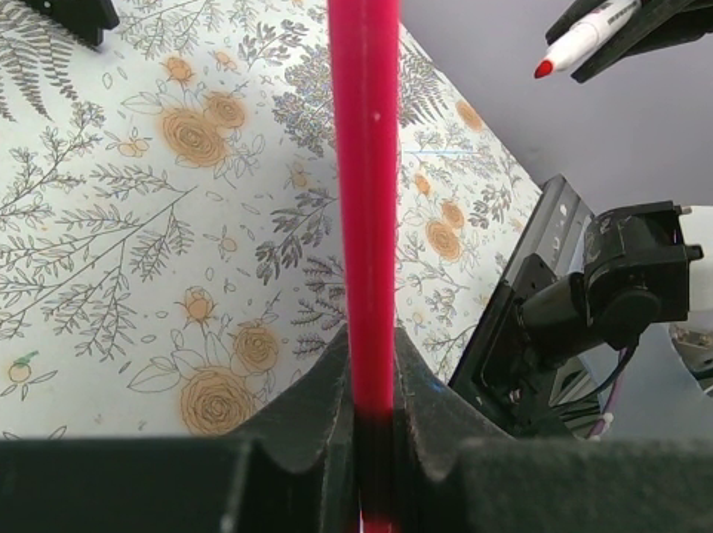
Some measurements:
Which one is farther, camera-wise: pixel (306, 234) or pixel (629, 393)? pixel (629, 393)
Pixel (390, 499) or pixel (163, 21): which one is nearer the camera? pixel (390, 499)
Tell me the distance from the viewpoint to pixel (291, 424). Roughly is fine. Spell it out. nine centimetres
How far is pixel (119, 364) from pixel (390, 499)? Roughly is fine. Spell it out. twenty-one centimetres
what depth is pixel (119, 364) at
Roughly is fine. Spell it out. twenty-seven centimetres
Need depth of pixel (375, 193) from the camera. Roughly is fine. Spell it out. six centimetres
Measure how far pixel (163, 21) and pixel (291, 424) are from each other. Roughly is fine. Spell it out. thirty-nine centimetres
